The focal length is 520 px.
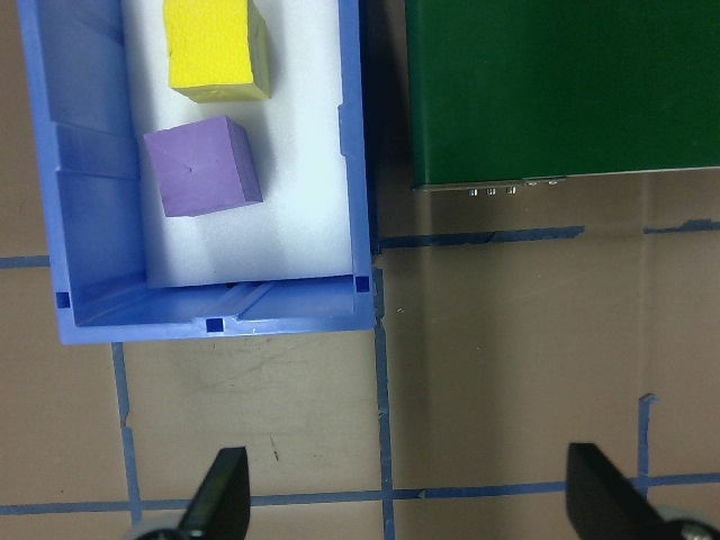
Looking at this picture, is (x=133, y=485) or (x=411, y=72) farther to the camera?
(x=133, y=485)

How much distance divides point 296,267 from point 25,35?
238mm

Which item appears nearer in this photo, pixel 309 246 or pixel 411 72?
pixel 411 72

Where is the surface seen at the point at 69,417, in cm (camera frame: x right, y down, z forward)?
(-28.2, 14.1, 49.6)

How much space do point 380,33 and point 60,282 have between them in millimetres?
313

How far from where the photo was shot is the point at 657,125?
0.372 metres

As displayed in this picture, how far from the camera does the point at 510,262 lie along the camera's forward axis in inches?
18.33

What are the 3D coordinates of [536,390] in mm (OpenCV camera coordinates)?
(159, 112, 482)

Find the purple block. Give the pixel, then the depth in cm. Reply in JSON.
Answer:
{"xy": [200, 168], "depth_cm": 36.9}

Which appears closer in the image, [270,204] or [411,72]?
[411,72]

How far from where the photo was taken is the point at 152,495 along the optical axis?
0.506 metres

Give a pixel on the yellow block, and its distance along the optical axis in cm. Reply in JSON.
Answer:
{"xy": [214, 52], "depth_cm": 35.3}

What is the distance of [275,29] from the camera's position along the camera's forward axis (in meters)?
0.408

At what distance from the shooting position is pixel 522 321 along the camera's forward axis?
0.473m

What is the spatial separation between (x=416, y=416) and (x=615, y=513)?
0.385 m

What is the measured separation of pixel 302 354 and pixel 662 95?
0.356 m

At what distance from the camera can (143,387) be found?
0.490 metres

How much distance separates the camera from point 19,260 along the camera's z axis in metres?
0.475

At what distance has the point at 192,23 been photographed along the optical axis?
350 mm
